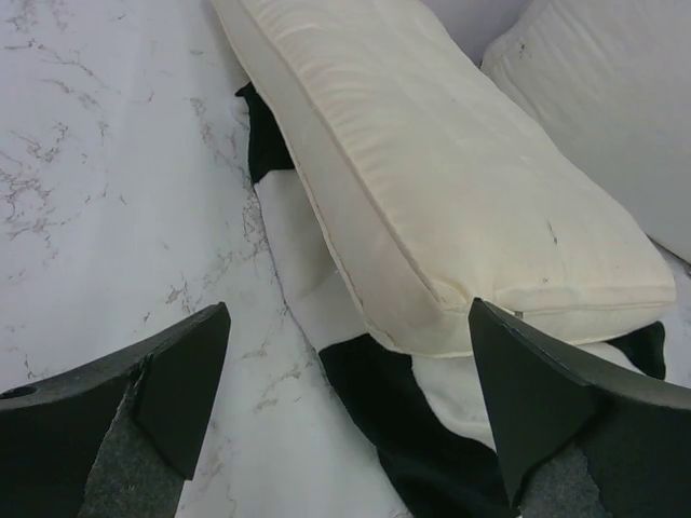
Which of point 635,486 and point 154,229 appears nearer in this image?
point 635,486

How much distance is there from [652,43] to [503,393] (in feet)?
1.555

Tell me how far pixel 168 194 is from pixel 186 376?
24.0cm

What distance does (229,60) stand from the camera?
428 millimetres

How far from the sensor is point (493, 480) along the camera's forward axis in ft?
0.840

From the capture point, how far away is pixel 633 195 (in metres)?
0.519

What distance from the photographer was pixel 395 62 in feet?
1.030

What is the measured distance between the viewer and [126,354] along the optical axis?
9.8 centimetres

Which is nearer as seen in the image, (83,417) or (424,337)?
(83,417)

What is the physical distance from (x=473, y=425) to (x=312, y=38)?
0.283 metres

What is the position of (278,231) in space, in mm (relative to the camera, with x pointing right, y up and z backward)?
(-59, 24, -342)

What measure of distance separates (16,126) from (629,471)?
383mm

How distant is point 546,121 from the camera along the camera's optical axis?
1.621 ft

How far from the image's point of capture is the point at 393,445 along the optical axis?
10.14 inches

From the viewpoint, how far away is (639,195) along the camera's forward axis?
0.517 m

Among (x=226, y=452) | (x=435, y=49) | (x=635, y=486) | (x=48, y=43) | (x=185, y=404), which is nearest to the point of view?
(x=635, y=486)

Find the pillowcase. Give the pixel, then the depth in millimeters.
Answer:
[400, 421], 262 millimeters

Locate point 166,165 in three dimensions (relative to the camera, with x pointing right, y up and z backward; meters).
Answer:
(-0.145, 0.075, -0.331)
